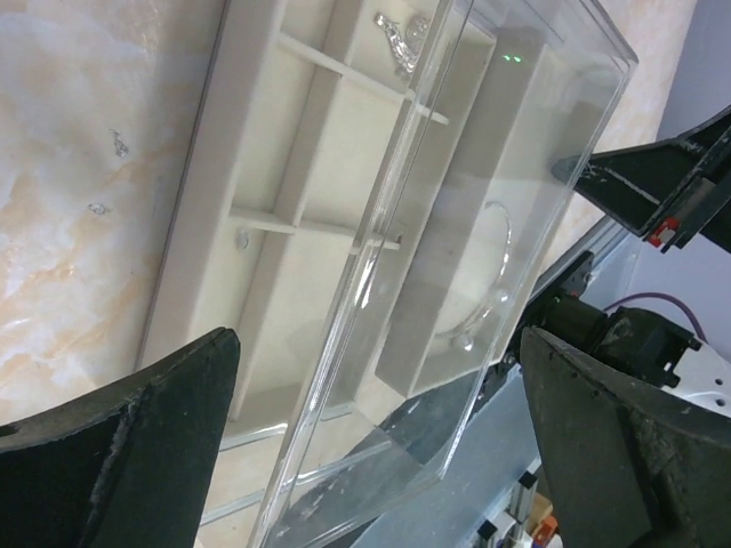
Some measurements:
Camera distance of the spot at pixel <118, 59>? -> Approximately 17 centimeters.
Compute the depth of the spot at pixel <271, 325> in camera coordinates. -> Approximately 27 centimeters.
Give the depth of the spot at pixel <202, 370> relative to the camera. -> Approximately 12 centimeters.
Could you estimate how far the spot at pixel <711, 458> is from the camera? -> Approximately 6 centimeters.
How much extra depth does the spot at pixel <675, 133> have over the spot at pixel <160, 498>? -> Approximately 57 centimeters.
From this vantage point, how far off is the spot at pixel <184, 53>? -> Approximately 18 centimeters.
